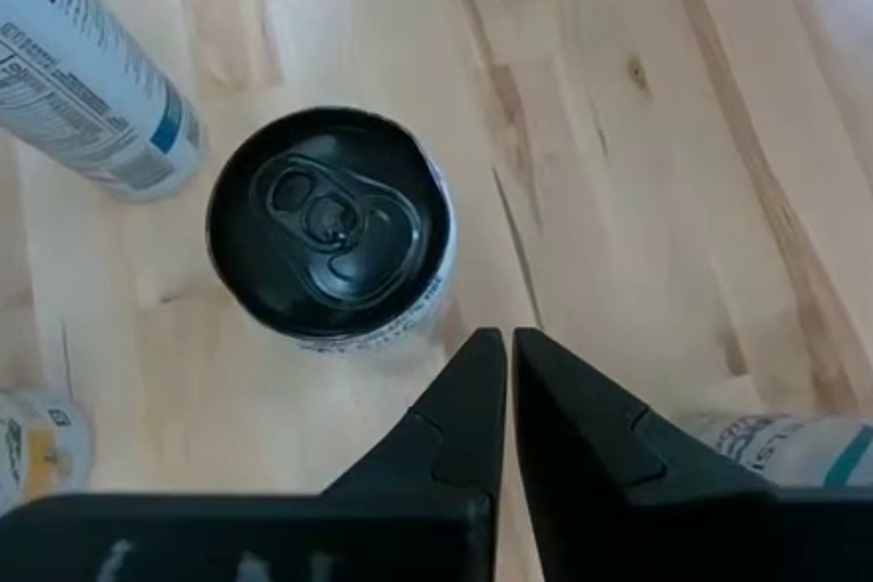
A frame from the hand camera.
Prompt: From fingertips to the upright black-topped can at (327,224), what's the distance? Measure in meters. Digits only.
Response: 0.061

